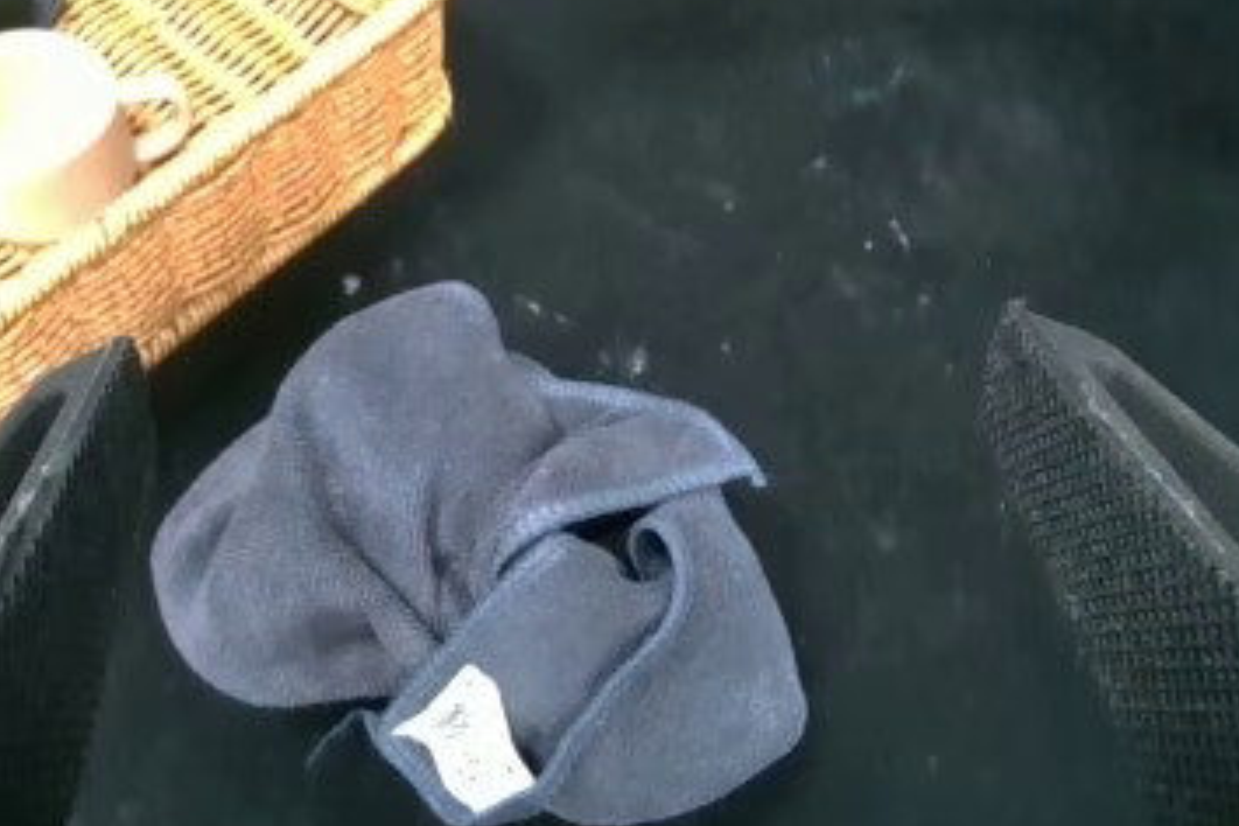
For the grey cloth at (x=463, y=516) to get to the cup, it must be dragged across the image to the left.
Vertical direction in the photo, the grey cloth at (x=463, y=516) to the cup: up.
